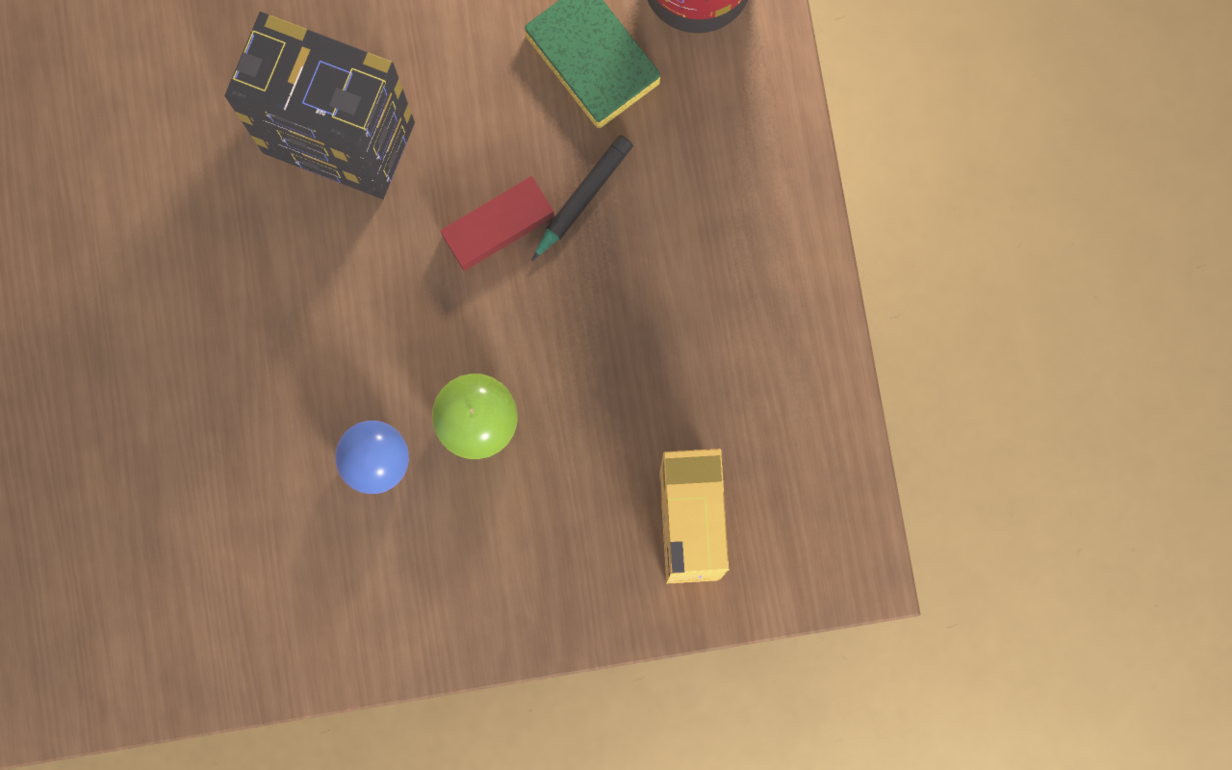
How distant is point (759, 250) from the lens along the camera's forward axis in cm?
185.8

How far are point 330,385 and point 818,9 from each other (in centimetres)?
102.6

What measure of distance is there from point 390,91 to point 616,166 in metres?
0.219

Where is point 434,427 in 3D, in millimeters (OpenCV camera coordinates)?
(-140, 33, 1802)

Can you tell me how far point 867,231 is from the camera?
262.6 cm

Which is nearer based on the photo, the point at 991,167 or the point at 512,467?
the point at 512,467

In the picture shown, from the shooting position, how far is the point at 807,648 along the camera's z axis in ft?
8.419

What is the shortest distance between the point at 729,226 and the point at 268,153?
0.371 metres

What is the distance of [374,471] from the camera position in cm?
178.3

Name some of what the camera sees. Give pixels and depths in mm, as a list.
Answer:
- ball (372, 457): 1781 mm
- sponge (593, 57): 1851 mm

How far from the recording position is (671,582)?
1.815 meters

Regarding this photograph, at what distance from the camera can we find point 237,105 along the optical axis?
5.588 ft

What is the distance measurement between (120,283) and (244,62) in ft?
0.850

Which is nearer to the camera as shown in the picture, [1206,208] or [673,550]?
[673,550]

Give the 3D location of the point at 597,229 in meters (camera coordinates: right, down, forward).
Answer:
(-0.015, -0.124, 1.861)

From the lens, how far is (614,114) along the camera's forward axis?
1.859 m

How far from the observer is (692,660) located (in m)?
2.565

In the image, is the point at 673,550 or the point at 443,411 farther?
the point at 443,411
